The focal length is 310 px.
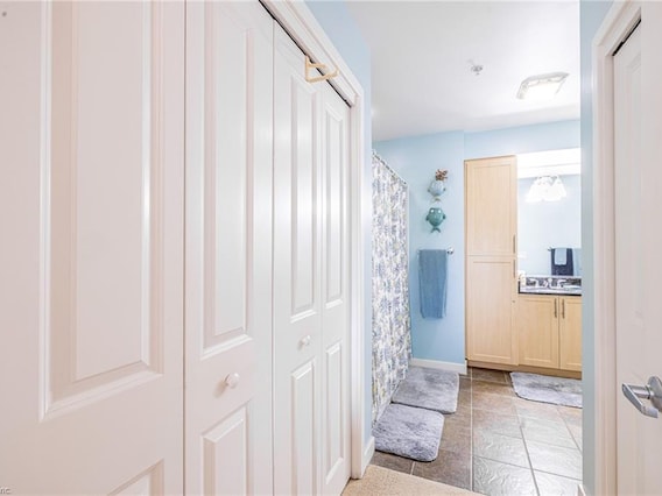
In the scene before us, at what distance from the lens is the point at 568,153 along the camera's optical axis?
317cm

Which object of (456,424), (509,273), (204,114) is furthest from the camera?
(509,273)

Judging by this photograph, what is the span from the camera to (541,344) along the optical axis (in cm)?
312

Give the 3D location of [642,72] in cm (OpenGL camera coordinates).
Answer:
(73, 41, -70)

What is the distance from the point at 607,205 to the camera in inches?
47.5

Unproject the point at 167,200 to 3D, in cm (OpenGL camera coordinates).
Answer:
(-34, 10, -67)

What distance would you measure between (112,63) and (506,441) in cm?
273

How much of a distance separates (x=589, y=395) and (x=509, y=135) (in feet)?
9.28

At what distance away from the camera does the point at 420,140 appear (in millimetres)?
3578

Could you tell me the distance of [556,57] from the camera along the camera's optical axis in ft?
6.90

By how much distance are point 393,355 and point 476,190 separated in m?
1.99

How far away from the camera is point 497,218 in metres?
3.26

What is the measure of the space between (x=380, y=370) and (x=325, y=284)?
135 centimetres

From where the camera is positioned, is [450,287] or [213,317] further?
[450,287]

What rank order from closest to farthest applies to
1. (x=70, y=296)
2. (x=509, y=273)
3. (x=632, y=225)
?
1. (x=70, y=296)
2. (x=632, y=225)
3. (x=509, y=273)

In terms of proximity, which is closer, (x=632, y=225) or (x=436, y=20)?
(x=632, y=225)

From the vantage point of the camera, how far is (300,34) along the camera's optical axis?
1.16 metres

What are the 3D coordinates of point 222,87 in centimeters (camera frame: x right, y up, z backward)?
(-28, 42, -83)

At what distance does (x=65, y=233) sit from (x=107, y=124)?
204 mm

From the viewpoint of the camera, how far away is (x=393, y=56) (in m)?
2.15

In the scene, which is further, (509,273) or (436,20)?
(509,273)

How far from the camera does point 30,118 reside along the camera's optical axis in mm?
472

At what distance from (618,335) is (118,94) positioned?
175cm
